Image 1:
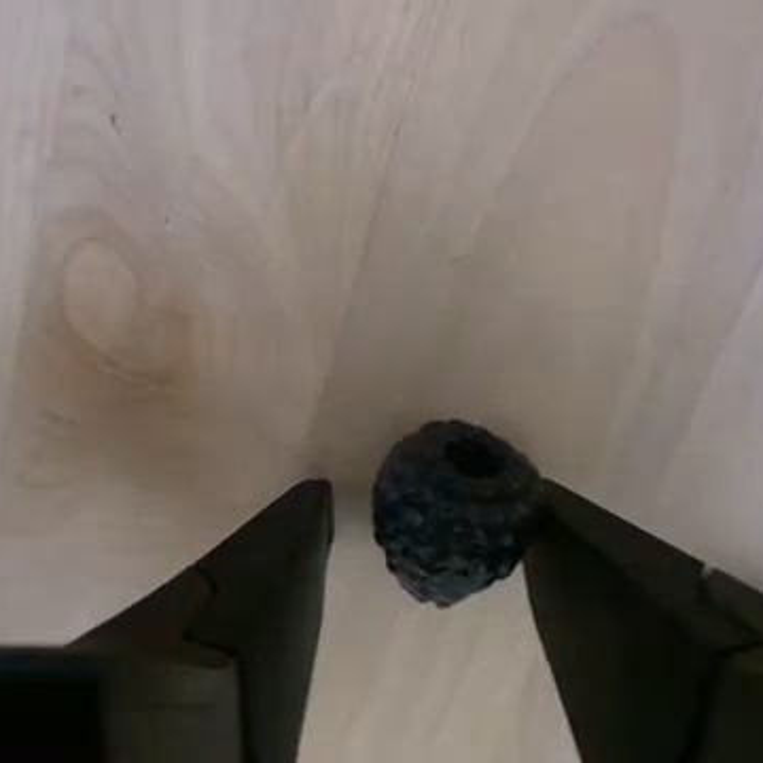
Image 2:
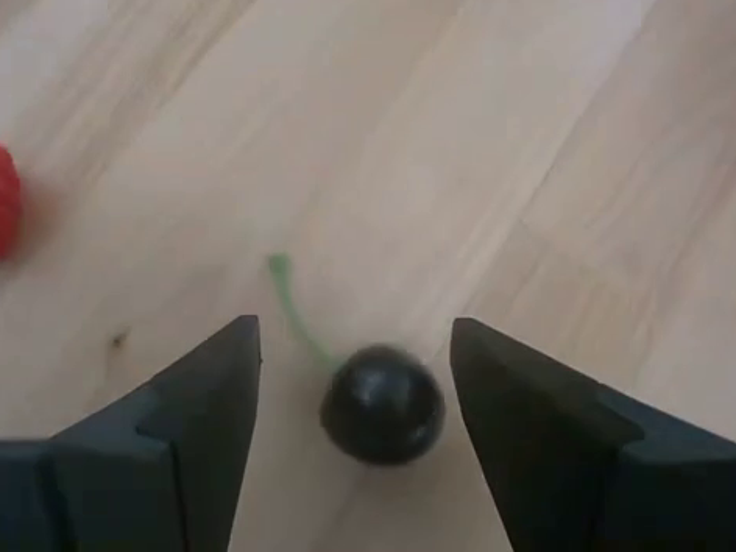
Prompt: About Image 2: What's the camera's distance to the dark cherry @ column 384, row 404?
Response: Looks like 4.3 in.

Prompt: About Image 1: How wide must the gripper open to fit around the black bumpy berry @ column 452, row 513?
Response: My estimate is 0.8 in.

